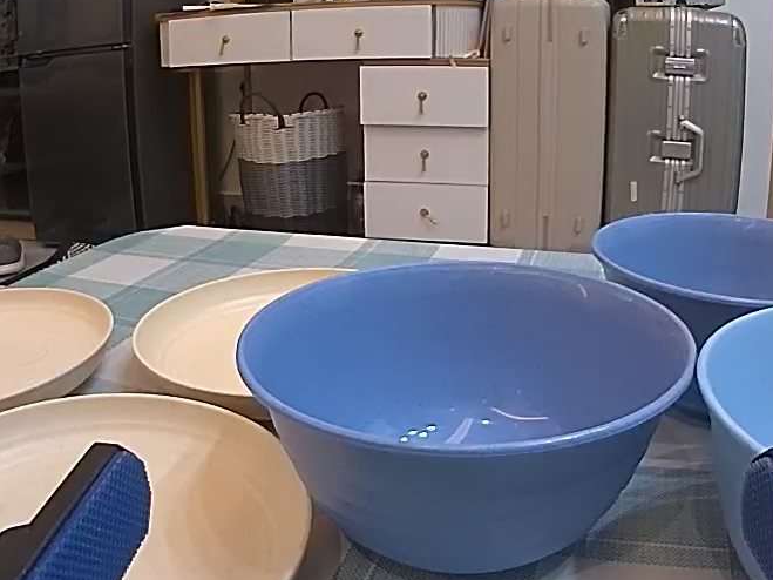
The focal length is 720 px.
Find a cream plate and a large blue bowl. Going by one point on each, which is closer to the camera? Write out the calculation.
Cream plate: pixel (187, 337), depth: about 47.7 cm
Large blue bowl: pixel (460, 411), depth: about 35.2 cm
Comparison: 35.2 < 47.7
Answer: large blue bowl
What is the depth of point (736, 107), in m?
1.827
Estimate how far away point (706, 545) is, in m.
0.287
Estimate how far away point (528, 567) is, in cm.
27.9
